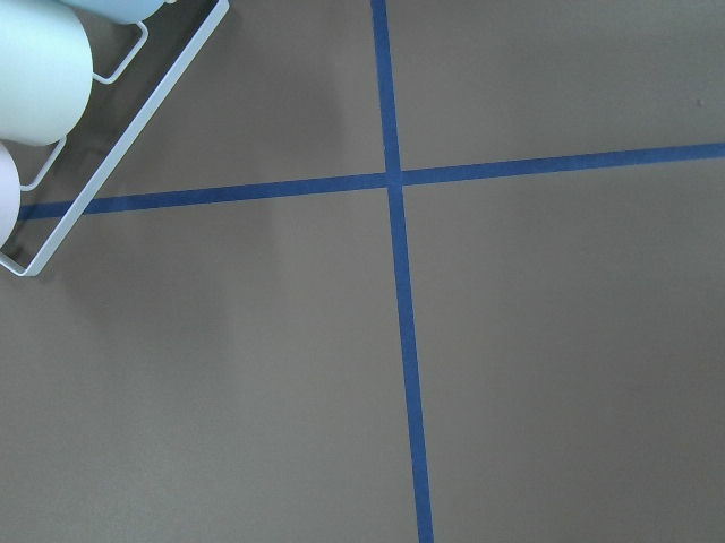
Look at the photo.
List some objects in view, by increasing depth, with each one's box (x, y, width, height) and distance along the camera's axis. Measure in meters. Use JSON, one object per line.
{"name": "white cup", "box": [0, 0, 93, 146], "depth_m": 0.239}
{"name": "white cup", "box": [0, 143, 20, 104], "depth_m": 0.256}

